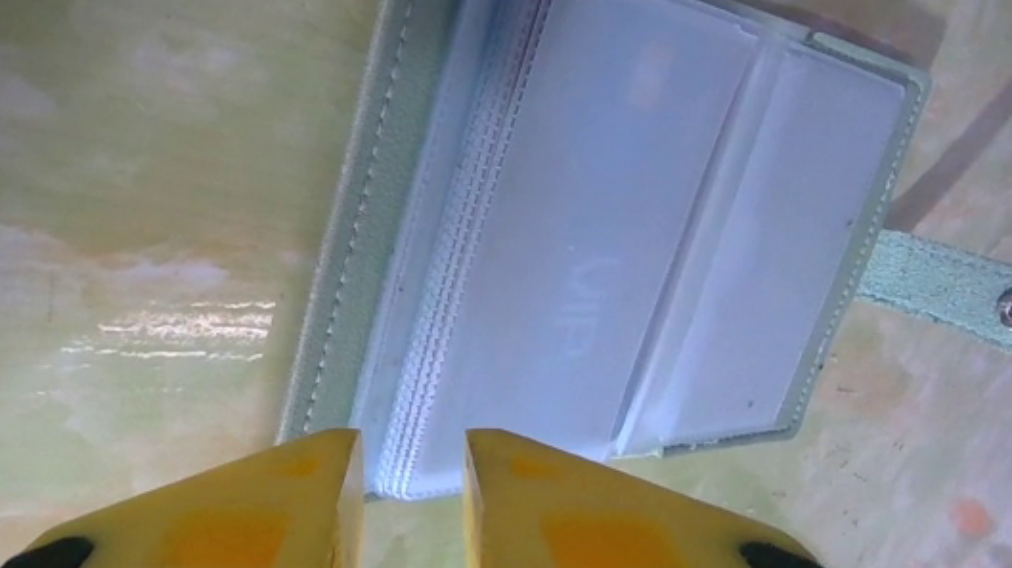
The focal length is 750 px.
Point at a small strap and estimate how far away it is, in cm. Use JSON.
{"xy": [936, 282], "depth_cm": 20.2}
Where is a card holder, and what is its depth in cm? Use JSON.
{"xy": [618, 176], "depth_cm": 13.5}
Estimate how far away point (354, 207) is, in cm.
11.8
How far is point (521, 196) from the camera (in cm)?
12.5
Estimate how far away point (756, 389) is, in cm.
18.9
